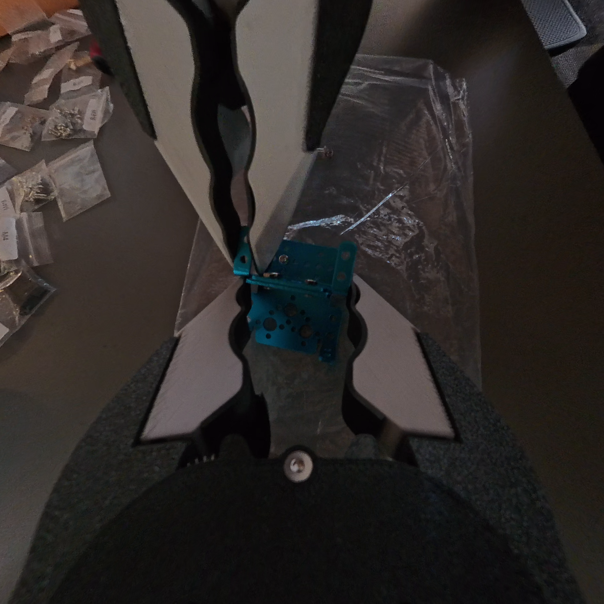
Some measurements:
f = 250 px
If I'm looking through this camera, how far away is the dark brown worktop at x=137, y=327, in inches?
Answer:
Estimated at 6.3in.
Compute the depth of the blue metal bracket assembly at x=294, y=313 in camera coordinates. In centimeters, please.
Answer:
14.7cm or so.
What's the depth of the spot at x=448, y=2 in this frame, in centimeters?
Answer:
Depth: 19.9cm.
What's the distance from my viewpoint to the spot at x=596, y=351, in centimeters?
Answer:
The depth is 13.2cm.
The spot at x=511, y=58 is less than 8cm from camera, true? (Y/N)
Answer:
N
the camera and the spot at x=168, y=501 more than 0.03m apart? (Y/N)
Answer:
Y
